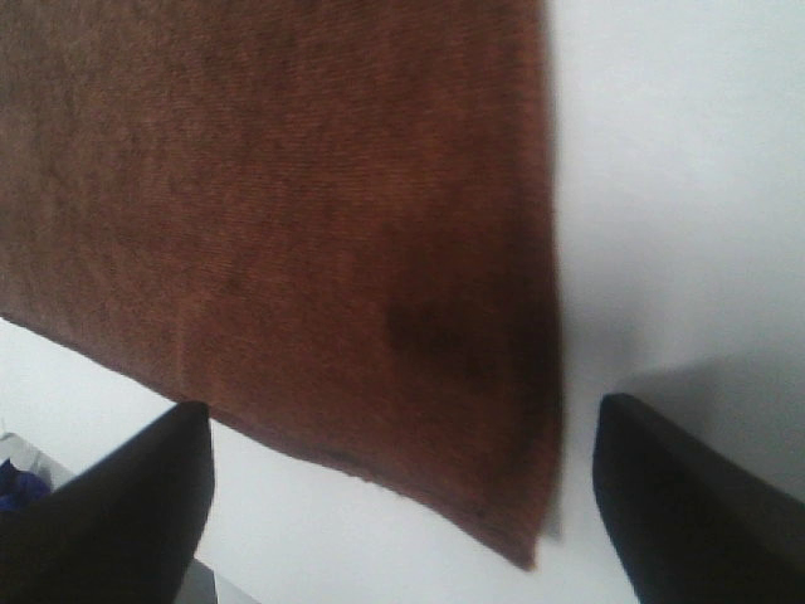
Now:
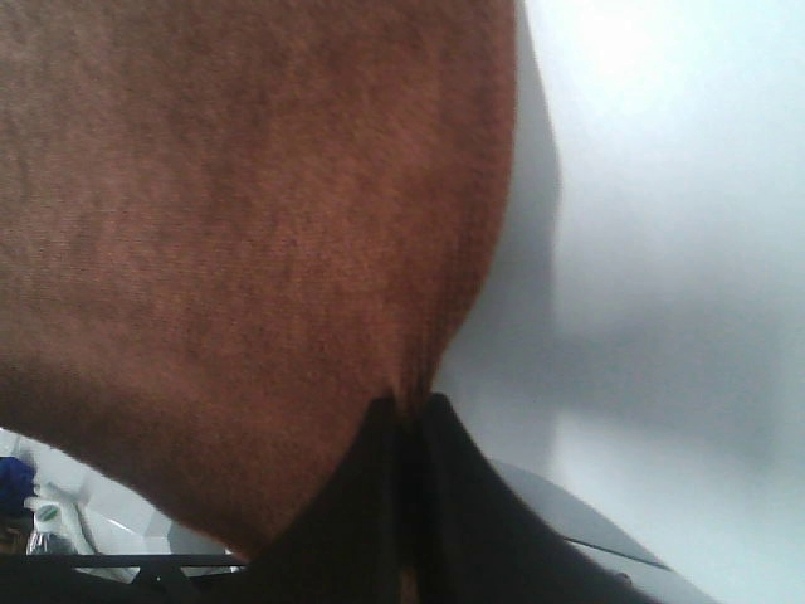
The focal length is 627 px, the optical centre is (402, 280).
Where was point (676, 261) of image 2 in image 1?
out of view
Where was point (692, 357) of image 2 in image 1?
out of view
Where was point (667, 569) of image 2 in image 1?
out of view
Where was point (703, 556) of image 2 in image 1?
out of view
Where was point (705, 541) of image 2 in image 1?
out of view
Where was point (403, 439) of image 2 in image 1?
on the gripper
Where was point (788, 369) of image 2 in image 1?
out of view
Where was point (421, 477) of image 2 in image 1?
on the gripper
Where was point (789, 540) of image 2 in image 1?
out of view
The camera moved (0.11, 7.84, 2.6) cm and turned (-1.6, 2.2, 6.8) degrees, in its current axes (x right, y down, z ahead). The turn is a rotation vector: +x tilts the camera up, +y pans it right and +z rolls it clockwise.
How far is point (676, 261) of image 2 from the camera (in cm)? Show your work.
Match in image 1: out of view, so can't triangulate
Depth by eye ≈ 11.9 cm
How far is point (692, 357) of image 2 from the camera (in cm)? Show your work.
Match in image 1: out of view, so can't triangulate
Depth by eye ≈ 12.3 cm
